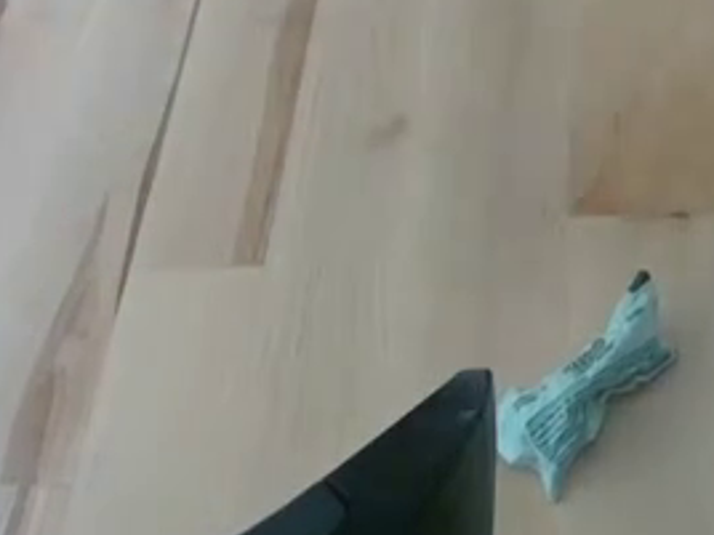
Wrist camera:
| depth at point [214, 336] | 26 cm |
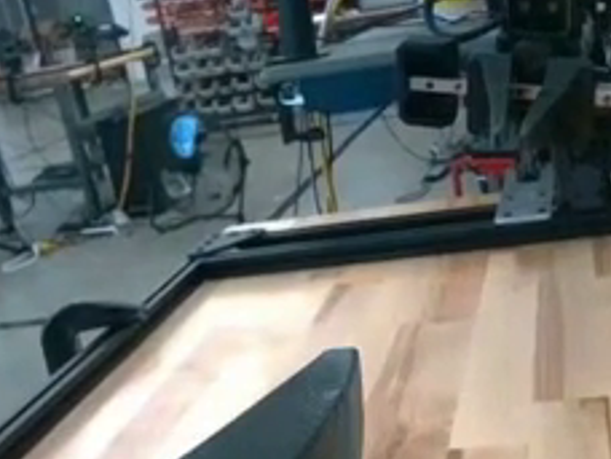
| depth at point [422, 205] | 63 cm |
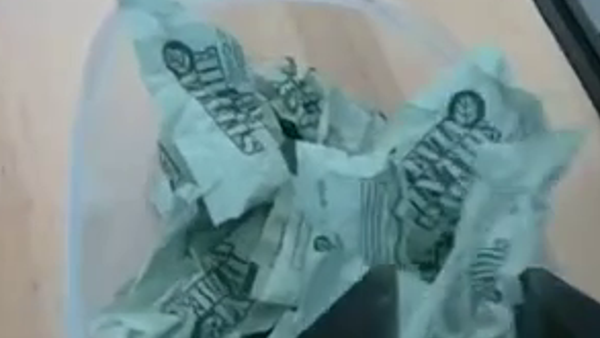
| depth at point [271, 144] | 15 cm |
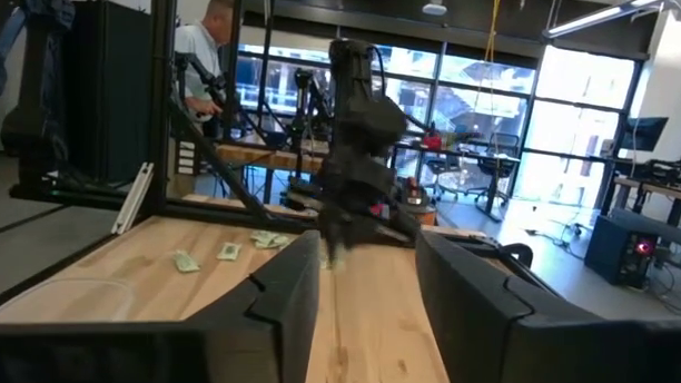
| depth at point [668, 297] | 280 cm |
